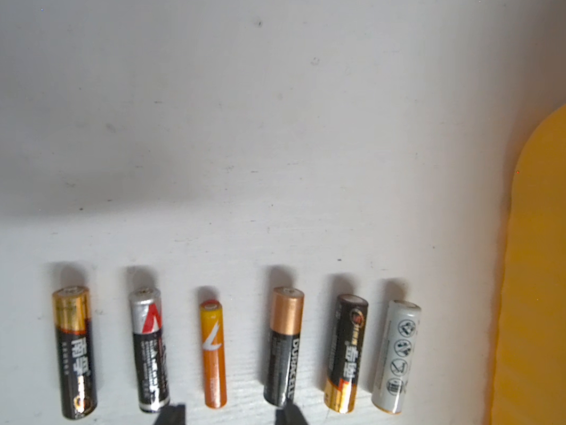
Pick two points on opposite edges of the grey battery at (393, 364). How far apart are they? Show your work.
True span ≈ 5.0 cm
Edge pixels: (385, 411), (406, 301)
Apparent span = √((406 − 385)² + (411 − 301)²) = 112 px
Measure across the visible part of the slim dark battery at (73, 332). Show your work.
True span ≈ 5.0 cm
Edge pixels: (70, 287), (81, 417)
Apparent span = √((81 − 70)² + (417 − 287)²) = 130 px
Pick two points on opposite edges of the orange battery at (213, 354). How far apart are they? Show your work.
True span ≈ 4.5 cm
Edge pixels: (210, 299), (216, 408)
Apparent span = √((216 − 210)² + (408 − 299)²) = 109 px
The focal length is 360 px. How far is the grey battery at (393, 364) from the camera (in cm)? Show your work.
Distance = focal length × true span / apparent span = 360 × 5.0 / 112 = 16.1 cm
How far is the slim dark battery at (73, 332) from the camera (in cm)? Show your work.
Distance = focal length × true span / apparent span = 360 × 5.0 / 130 = 13.8 cm
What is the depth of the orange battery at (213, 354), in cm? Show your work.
Distance = focal length × true span / apparent span = 360 × 4.5 / 109 = 14.9 cm
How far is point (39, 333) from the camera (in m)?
0.152
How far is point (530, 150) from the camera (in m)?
0.166
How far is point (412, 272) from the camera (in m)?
0.175
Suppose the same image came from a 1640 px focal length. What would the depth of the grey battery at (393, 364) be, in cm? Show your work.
Distance = focal length × true span / apparent span = 1640 × 5.0 / 112 = 73.2 cm
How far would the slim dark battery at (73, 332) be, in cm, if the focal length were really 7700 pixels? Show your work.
Distance = focal length × true span / apparent span = 7700 × 5.0 / 130 = 296.2 cm
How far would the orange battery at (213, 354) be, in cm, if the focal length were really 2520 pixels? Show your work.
Distance = focal length × true span / apparent span = 2520 × 4.5 / 109 = 104.0 cm
